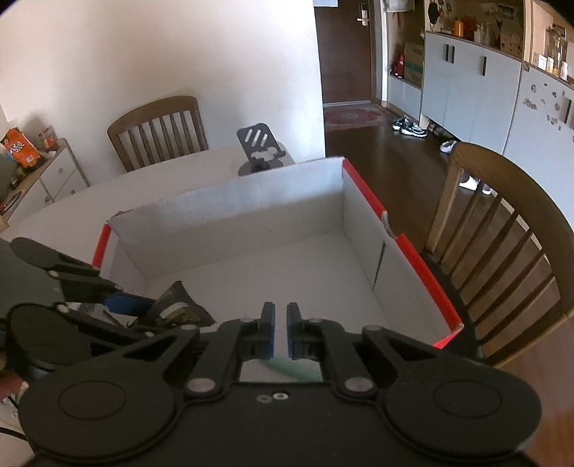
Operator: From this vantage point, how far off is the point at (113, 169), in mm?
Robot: The point at (113, 169) sits about 1140 millimeters away.
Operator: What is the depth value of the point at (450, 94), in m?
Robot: I'd estimate 1.496 meters.
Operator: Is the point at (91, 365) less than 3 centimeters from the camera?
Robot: no
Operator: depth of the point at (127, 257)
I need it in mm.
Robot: The depth is 285 millimeters.
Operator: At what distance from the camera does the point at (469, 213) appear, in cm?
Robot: 52.3 centimeters or so.
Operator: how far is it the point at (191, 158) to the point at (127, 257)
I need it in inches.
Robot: I get 13.1 inches.
